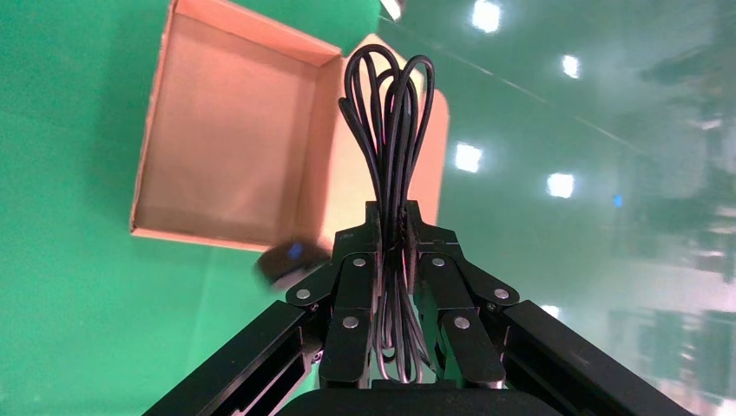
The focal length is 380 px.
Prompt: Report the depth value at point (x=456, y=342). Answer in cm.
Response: 8.4 centimeters

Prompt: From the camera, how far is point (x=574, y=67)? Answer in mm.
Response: 800 millimeters

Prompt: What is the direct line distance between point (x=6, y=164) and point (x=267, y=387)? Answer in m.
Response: 0.384 meters

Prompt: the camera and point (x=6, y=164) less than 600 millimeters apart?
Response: yes

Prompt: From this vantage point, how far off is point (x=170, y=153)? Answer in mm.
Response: 386 millimeters

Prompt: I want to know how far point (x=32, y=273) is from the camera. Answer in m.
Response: 0.334 meters

